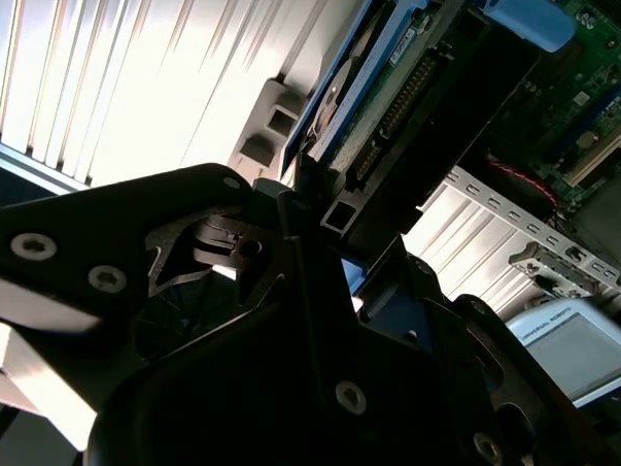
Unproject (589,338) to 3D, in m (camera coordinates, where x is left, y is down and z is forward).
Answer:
(-0.411, 0.156, 0.600)

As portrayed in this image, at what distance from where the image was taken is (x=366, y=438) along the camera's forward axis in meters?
0.064

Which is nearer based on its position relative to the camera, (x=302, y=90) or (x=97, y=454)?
(x=97, y=454)

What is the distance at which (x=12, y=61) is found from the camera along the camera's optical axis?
18.11 inches

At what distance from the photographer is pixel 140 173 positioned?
529 millimetres

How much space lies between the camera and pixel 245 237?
110mm

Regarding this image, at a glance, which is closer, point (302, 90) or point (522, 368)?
point (522, 368)

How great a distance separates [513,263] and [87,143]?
0.521 m

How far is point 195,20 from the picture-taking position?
0.425m

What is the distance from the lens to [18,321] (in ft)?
0.216

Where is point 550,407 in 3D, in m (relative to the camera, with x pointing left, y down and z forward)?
(-0.057, 0.042, 0.097)

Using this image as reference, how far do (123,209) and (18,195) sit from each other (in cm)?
175.7

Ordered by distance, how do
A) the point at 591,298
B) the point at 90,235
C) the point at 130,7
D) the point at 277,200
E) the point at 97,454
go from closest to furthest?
1. the point at 97,454
2. the point at 90,235
3. the point at 277,200
4. the point at 130,7
5. the point at 591,298

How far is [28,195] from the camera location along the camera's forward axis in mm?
1486

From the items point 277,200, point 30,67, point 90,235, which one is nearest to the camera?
point 90,235

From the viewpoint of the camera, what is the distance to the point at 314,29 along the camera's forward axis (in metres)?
0.423

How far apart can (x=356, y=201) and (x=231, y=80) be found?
38.7 cm

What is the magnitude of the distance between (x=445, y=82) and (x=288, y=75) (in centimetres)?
37.6

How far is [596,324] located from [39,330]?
689 mm

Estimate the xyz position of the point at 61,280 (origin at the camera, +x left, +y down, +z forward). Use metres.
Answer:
(0.041, 0.008, 0.065)

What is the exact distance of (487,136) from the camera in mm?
455

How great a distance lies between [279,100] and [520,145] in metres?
0.275

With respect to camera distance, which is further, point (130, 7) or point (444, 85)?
point (130, 7)
